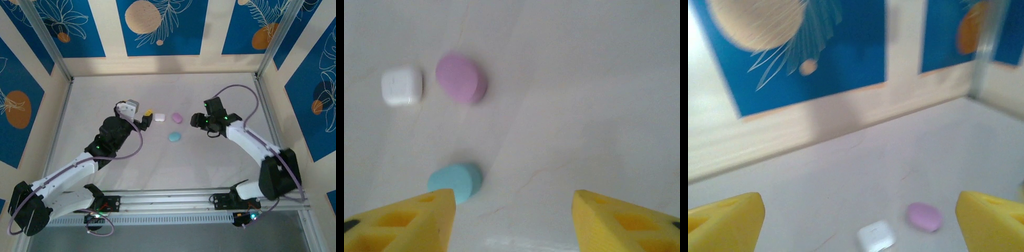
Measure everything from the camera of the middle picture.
What left-right shift would put the TCP in line with the pink case at (461, 78)?
=> Left: 5.3 centimetres.
The blue case at (455, 181), left or right of the fingertips, and how much?
=> Left: 6.0 centimetres.
Moving forward 5 centimetres along where it's aimed, does the hand stay short of the blue case at (455, 181)? Return a boolean.
=> True
I need the approach-axis distance from the fingertips to the pink case at (461, 78).
=> 13.8 centimetres.
